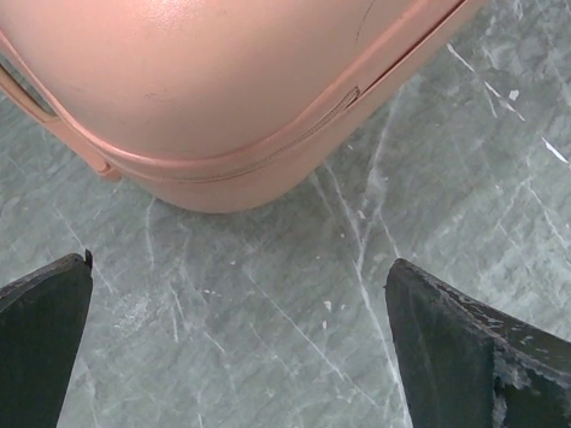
- end effector advance needed to reach the luggage @ column 213, row 34: 9.2 centimeters
- side shift to align with the luggage @ column 213, row 34: left by 1.1 centimeters
